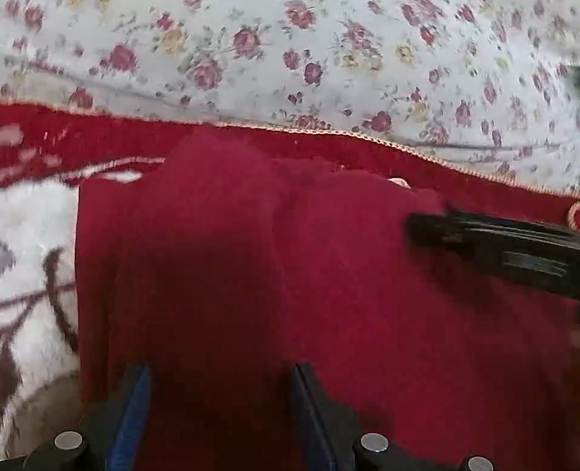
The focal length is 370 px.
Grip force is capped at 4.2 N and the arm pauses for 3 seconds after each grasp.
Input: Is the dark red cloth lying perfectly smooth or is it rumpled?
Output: Somewhat rumpled
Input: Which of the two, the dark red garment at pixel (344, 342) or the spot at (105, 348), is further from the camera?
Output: The dark red garment at pixel (344, 342).
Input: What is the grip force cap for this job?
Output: The grip force is capped at 4.2 N.
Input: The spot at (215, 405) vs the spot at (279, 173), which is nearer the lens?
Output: The spot at (215, 405).
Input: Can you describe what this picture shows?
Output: A dark red cloth lies on a red and white patterned fuzzy cover in front of a white floral fabric, with dark gripper parts in the foreground.
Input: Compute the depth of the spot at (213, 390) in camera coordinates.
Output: 11.1 cm.
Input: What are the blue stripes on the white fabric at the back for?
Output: The white fabric at the back has a floral print, not blue stripes.
